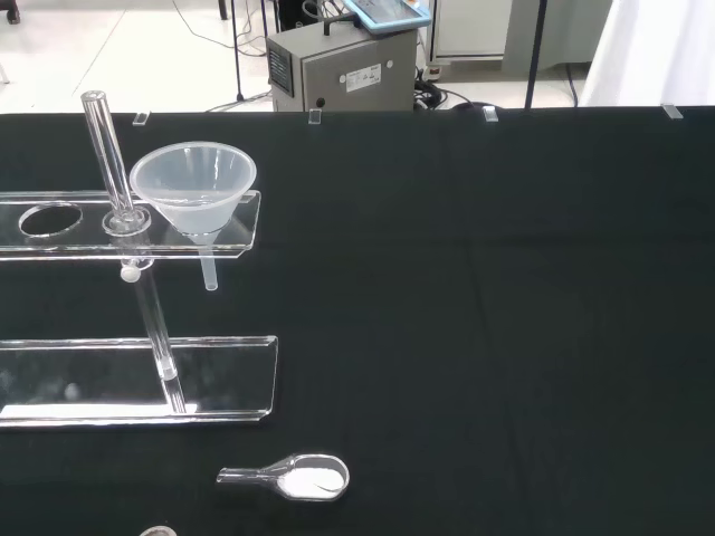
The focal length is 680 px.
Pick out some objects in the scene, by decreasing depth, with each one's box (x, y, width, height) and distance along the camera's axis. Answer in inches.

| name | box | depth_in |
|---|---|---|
| gray metal box | [267, 22, 150, 90] | 70.8 |
| white curtain | [581, 0, 134, 106] | 57.9 |
| clear acrylic rack | [0, 92, 278, 336] | 25.4 |
| clear glass tube | [133, 268, 52, 145] | 22.9 |
| clear glass scoop | [217, 454, 133, 47] | 21.9 |
| white plastic funnel | [130, 142, 127, 148] | 20.8 |
| clear glass tube | [82, 90, 51, 126] | 18.4 |

